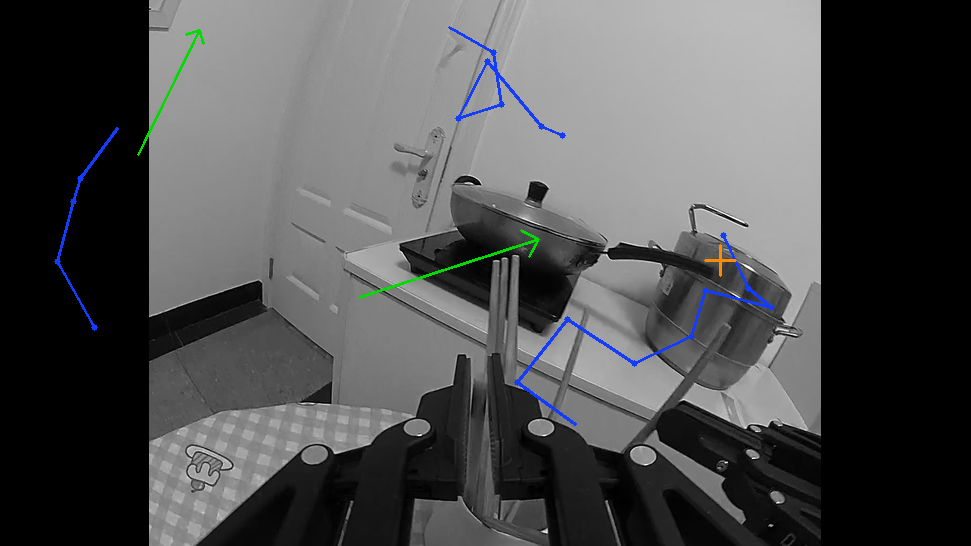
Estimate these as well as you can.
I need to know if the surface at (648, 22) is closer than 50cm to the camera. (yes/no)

no

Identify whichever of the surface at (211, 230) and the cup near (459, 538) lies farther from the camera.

It would be the surface at (211, 230).

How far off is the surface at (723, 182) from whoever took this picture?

It's about 66.9cm away.

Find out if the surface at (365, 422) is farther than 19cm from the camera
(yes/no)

yes

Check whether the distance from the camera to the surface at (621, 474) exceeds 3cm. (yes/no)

yes

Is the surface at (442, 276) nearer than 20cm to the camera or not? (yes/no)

no

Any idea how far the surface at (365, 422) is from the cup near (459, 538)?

About 18.8cm.

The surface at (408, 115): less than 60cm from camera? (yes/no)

no

